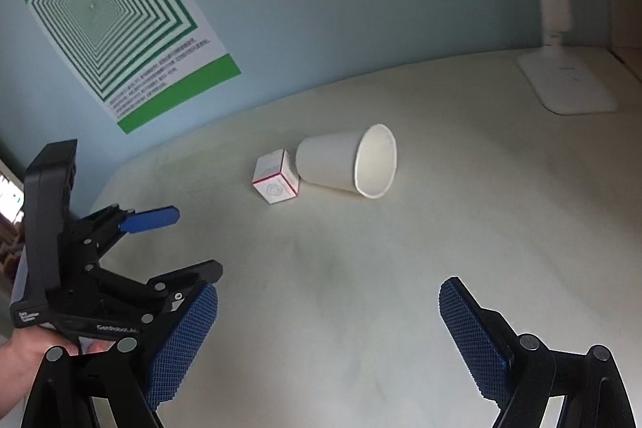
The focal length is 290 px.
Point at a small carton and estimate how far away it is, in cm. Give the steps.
Location: (276, 177)
Edge pixels: (265, 155), (283, 201)
Size in the image = √((283 - 265)² + (201 - 155)²) = 49 px
Real size ≈ 5.8 cm
Distance from the camera = focal length × real size / size in the image = 290 × 5.8 / 49 = 34.3 cm
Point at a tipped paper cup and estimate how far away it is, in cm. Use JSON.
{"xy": [348, 163], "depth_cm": 25.3}
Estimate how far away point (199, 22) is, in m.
0.433
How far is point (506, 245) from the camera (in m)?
0.202
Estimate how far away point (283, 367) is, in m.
0.216
